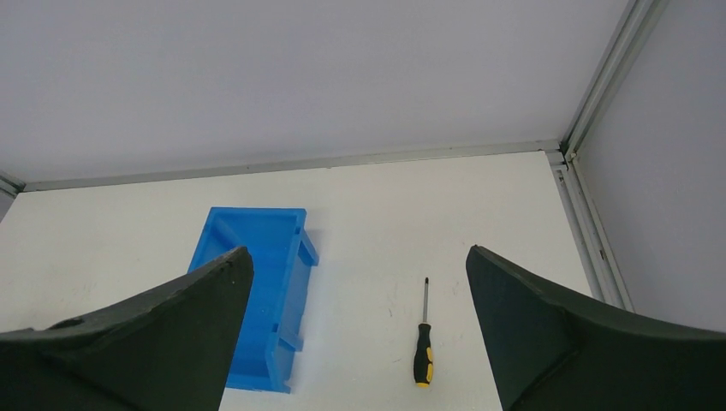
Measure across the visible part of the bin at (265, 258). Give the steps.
Physical size ~ 24.4 cm
Opposite edges: (244, 388), (257, 208)
Apparent size = sqrt((257 - 244)**2 + (388 - 208)**2) = 180 px
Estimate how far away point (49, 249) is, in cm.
70.7
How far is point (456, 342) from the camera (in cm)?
51.8
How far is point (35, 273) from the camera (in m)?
0.682
